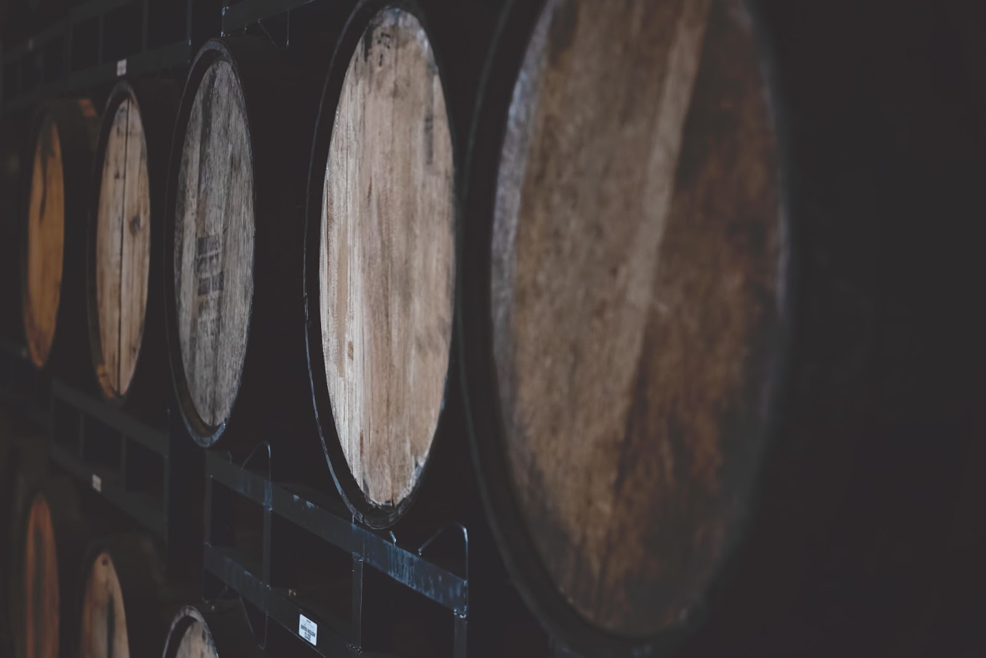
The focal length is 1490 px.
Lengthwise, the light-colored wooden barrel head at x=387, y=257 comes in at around 0.53 meters.
